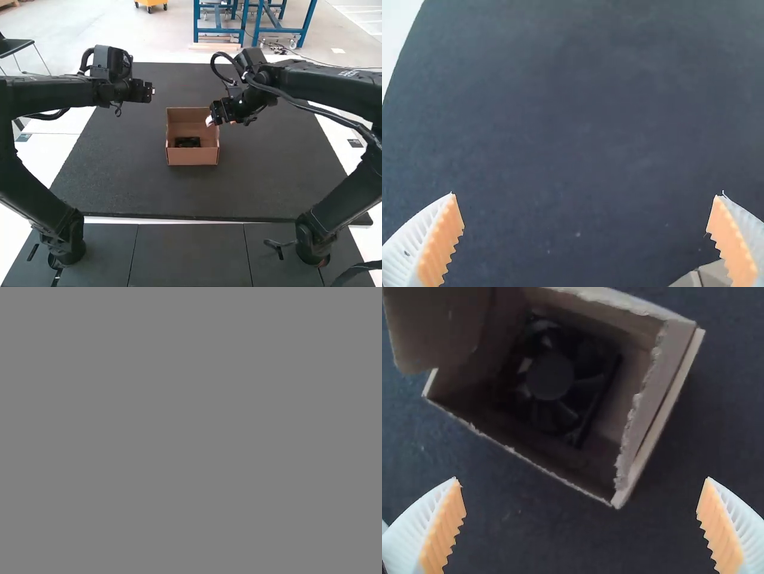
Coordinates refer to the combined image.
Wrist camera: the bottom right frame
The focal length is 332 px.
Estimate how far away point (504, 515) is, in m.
0.30
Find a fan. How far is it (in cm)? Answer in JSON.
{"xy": [555, 386], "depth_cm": 27.0}
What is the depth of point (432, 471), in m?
0.33
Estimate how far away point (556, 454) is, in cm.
29.5
